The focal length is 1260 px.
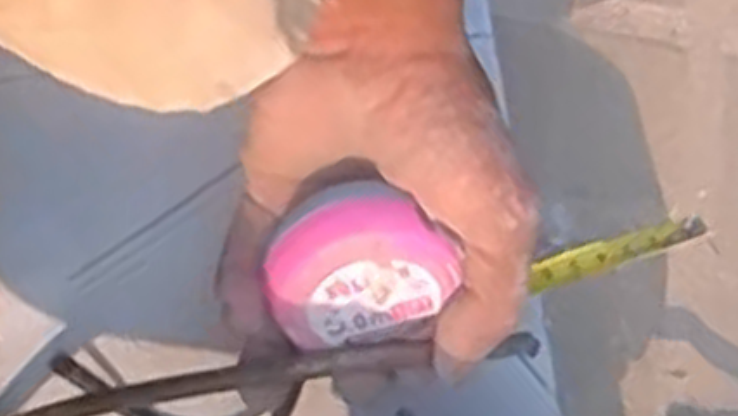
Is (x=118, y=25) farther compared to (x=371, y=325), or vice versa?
(x=371, y=325)

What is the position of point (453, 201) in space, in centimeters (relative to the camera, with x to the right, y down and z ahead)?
(2.7, -0.2, 40.1)

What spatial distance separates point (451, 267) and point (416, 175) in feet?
0.11

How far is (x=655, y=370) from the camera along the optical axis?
550 millimetres

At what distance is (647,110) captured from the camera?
0.59 metres

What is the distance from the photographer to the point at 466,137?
1.290ft

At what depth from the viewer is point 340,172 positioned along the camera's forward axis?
0.44 metres

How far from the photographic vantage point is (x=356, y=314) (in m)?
0.42

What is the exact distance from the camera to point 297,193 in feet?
1.45

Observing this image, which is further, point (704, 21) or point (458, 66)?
point (704, 21)

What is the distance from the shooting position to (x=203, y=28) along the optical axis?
25.9 cm

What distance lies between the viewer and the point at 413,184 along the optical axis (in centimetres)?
40.7

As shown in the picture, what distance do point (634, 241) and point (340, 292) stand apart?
4.28 inches

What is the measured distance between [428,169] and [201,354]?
13.5cm

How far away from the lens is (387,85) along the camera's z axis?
39.7 cm

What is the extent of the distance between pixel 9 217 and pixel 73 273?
1.24 inches

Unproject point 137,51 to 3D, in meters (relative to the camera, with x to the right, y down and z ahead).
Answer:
(-0.045, -0.031, 0.255)

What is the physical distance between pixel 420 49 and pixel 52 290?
180mm

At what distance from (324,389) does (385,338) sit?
54mm

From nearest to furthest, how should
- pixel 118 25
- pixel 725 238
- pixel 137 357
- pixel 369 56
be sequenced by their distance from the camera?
pixel 118 25 → pixel 369 56 → pixel 137 357 → pixel 725 238

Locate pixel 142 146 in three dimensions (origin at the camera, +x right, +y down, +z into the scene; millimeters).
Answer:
(-86, -24, 499)

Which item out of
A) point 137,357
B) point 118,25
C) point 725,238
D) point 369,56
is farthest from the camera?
point 725,238

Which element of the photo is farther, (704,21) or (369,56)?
(704,21)
